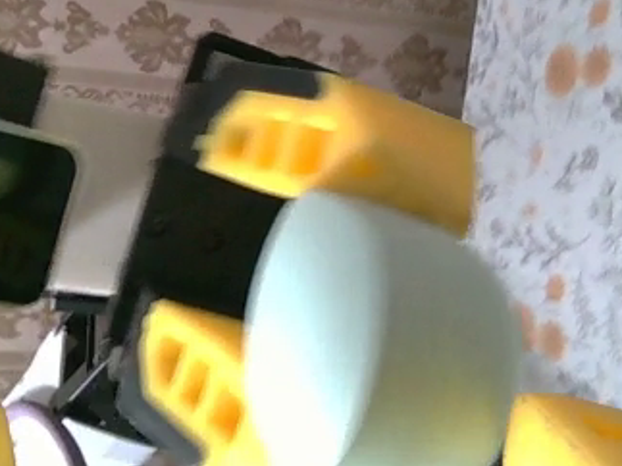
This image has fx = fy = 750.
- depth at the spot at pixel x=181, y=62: 71.3cm
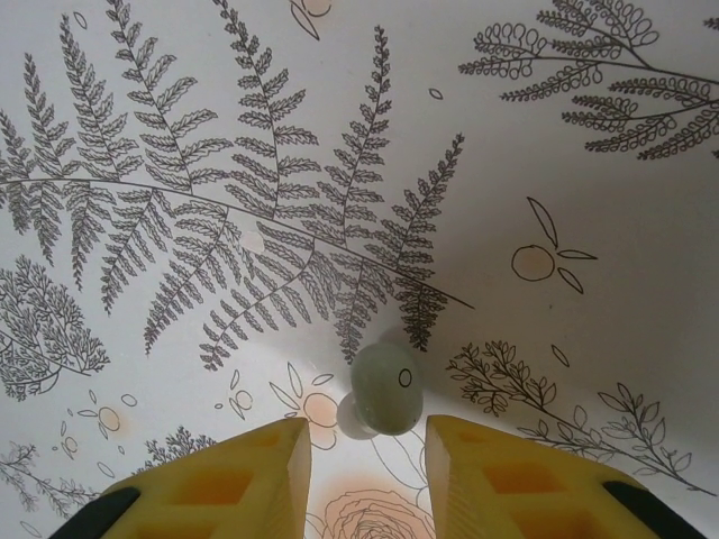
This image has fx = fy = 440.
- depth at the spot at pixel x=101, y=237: 13.0cm
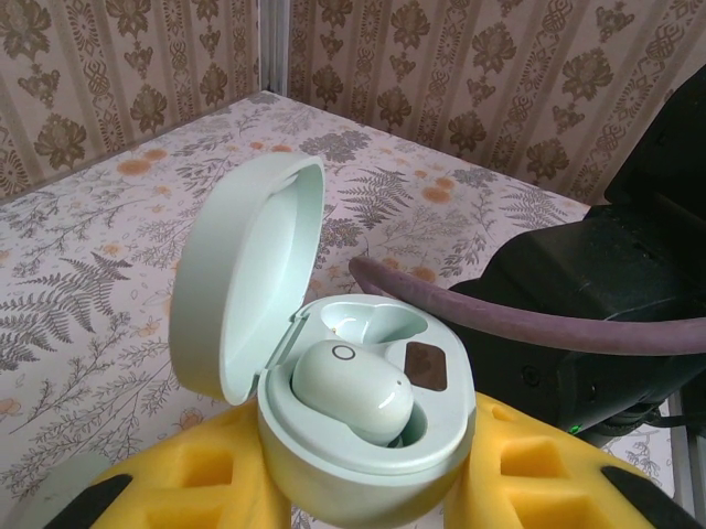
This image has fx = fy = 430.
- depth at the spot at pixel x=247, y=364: 9.7cm
